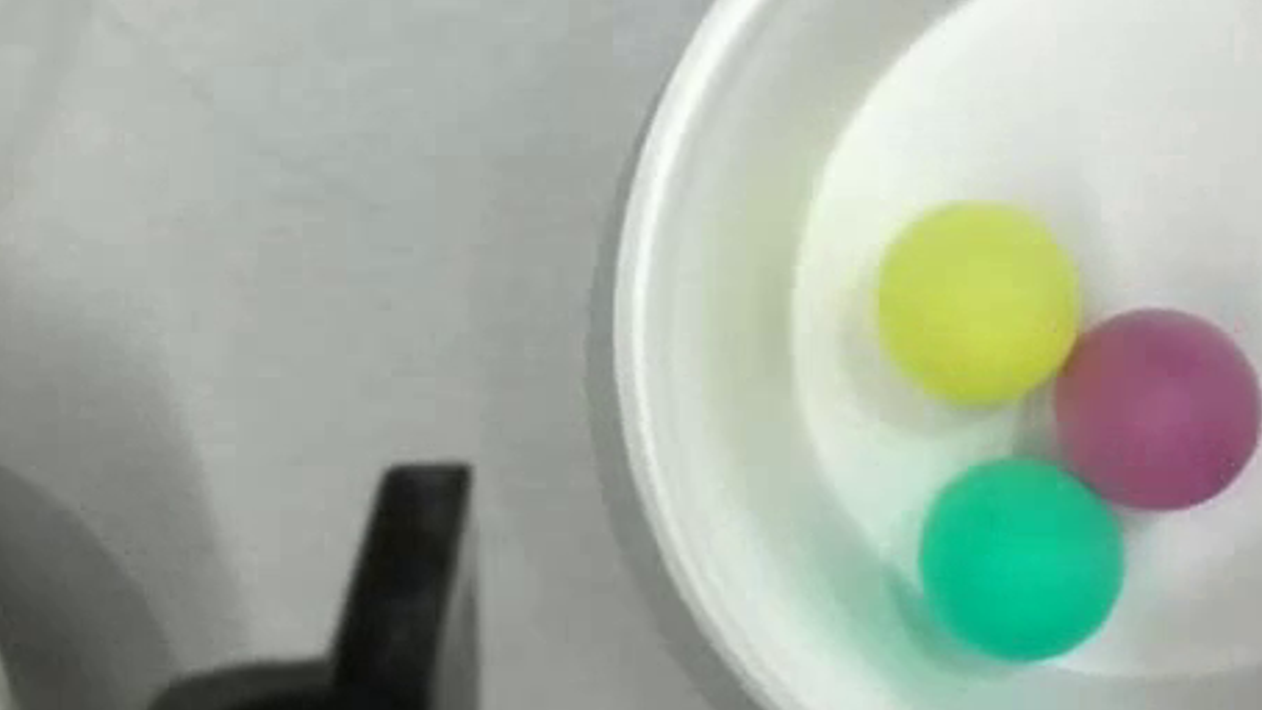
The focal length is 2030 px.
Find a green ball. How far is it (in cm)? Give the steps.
Pixel: (1024, 561)
Edges: (916, 558), (1124, 558)
Size in the image = 1124 − 916 = 208 px
Real size ≈ 3.9 cm
Depth = focal length × real size / size in the image = 2030 × 3.9 / 208 = 38.1 cm
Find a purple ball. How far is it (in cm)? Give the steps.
Pixel: (1160, 409)
Edges: (1071, 356), (1244, 468)
Size in the image = √((1244 − 1071)² + (468 − 356)²) = 206 px
Real size ≈ 3.9 cm
Depth = focal length × real size / size in the image = 2030 × 3.9 / 206 = 38.4 cm
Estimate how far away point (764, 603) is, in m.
0.402
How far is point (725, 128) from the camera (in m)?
0.389
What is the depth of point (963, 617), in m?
0.389
